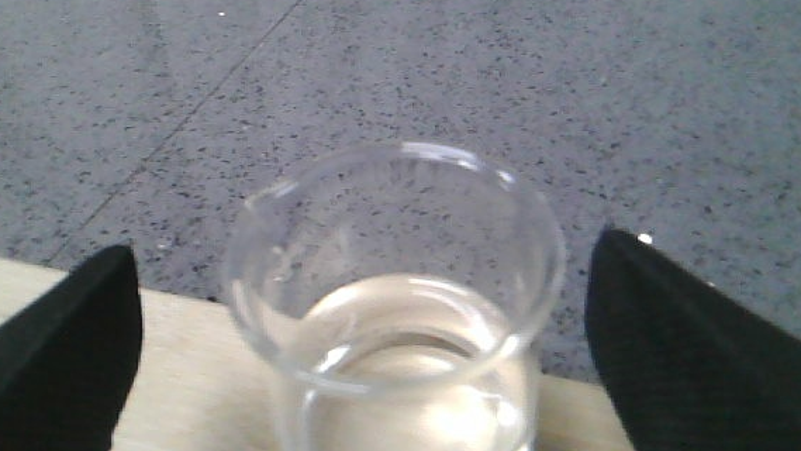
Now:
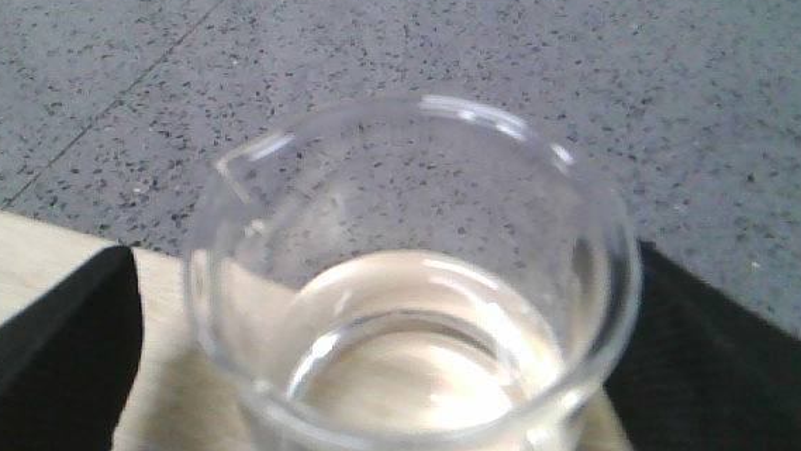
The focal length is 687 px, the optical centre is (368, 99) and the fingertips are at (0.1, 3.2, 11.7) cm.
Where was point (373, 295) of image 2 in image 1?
[373, 314]
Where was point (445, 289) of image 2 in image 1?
[428, 303]
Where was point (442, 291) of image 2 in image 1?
[427, 306]
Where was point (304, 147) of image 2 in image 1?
[312, 189]
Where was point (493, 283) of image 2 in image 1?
[464, 291]
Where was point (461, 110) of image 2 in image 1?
[433, 152]
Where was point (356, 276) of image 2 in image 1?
[359, 295]
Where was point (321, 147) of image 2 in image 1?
[326, 189]
